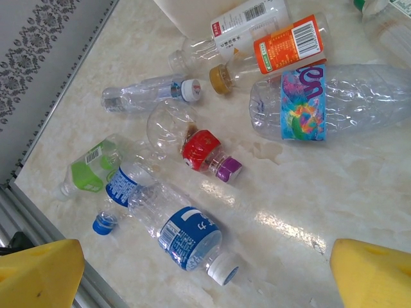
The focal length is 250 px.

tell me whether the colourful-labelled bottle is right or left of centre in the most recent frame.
right
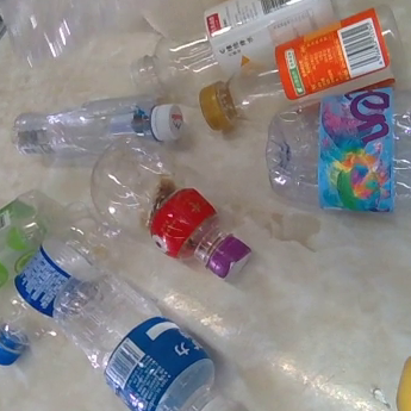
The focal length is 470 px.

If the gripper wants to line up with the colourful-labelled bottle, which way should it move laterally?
left
